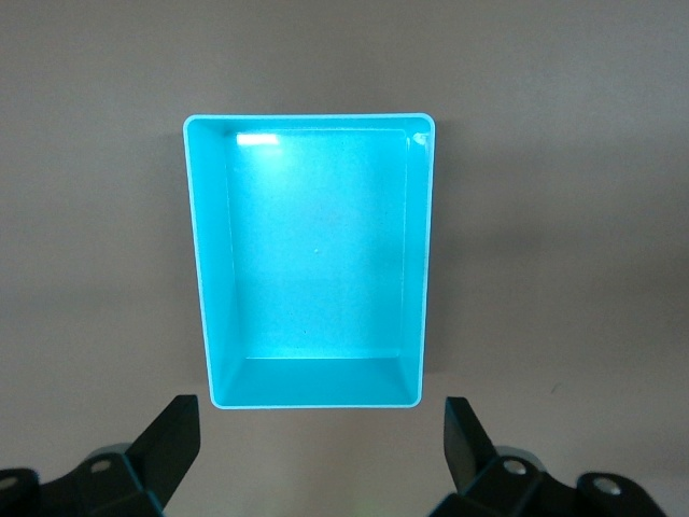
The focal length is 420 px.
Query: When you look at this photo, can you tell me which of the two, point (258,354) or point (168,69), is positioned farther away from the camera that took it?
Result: The more distant is point (258,354).
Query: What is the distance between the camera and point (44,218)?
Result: It's about 52 cm away.
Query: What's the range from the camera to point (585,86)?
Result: Point (585,86) sits about 49 cm away.
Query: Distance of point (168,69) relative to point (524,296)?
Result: About 52 cm.
